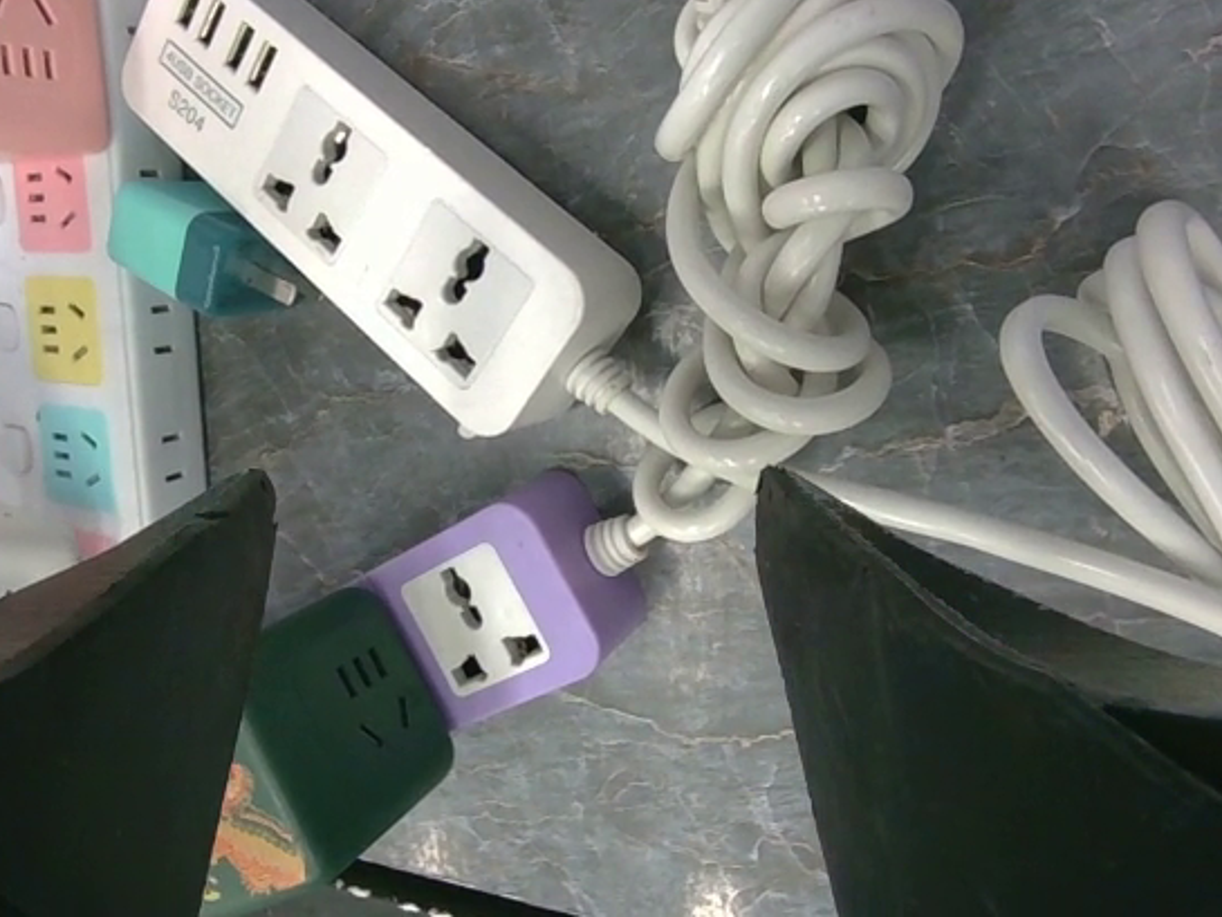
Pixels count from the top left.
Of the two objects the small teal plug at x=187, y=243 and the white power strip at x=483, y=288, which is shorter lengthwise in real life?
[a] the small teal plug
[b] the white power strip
[a]

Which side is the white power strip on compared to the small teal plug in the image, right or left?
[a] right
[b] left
[a]

